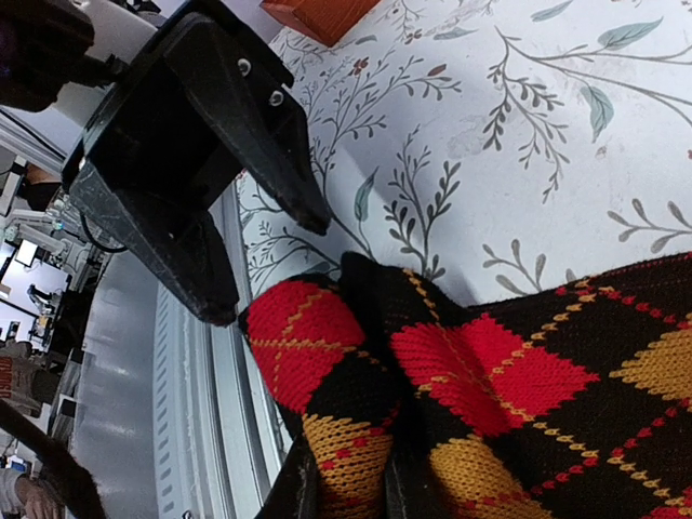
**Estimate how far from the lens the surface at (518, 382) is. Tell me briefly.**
The camera sees the surface at (518, 382) at a depth of 3.1 in.

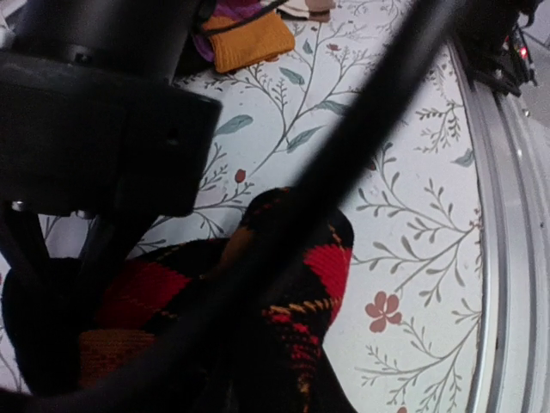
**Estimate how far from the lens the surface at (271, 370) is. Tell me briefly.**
The camera sees the surface at (271, 370) at a depth of 2.4 in.

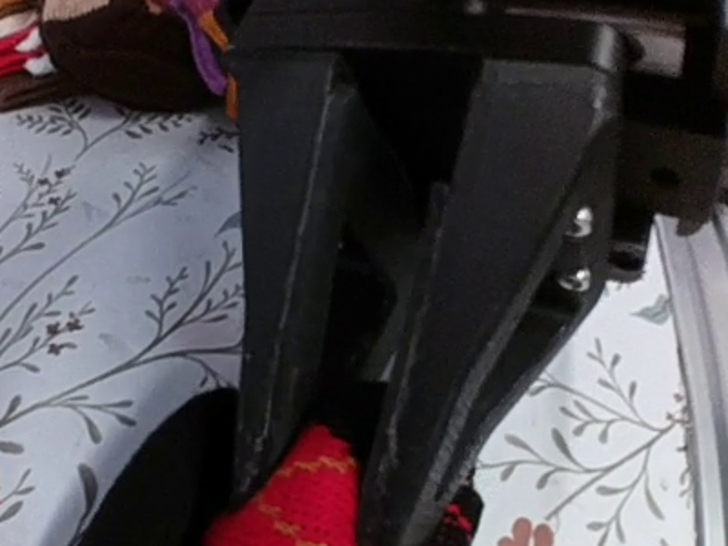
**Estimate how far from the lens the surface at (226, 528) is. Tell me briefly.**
The camera sees the surface at (226, 528) at a depth of 3.3 in.

